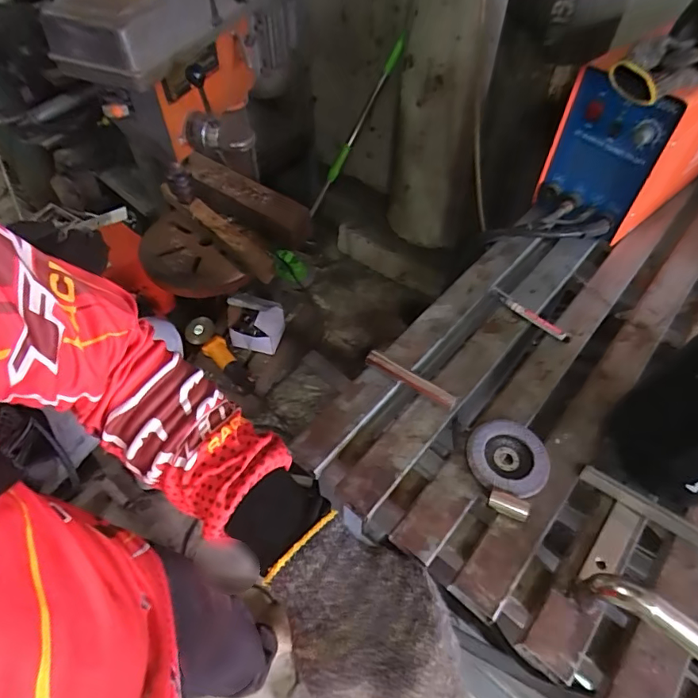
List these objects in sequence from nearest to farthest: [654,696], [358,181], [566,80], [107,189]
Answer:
1. [654,696]
2. [566,80]
3. [107,189]
4. [358,181]

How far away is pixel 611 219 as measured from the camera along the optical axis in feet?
2.32

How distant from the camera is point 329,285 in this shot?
1.78 m

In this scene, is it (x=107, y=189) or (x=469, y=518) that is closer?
(x=469, y=518)

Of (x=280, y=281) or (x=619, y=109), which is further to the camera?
(x=280, y=281)

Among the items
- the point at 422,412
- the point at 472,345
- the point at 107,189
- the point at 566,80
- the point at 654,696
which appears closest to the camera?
the point at 654,696

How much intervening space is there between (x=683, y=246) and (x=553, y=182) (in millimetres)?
224

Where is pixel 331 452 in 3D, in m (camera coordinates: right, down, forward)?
(-0.020, 0.119, 0.547)

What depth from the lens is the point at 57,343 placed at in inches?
11.38

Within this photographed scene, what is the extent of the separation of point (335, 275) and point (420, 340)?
1.17m

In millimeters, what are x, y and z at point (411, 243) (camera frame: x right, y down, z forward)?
(219, -369, 1678)

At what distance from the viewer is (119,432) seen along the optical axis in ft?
1.13

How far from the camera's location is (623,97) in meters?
0.61

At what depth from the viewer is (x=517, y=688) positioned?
35.75 inches

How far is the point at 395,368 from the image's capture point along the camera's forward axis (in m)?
0.60

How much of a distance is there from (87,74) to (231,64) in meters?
0.28

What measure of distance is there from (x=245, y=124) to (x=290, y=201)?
199 millimetres

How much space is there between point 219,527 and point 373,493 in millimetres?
239

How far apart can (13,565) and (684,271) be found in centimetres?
84.7

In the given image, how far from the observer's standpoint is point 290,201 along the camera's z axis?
3.483 ft

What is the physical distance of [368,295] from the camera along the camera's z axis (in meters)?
1.74

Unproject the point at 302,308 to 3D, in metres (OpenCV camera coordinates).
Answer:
(-0.154, -0.133, 1.587)

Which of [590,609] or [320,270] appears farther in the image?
[320,270]
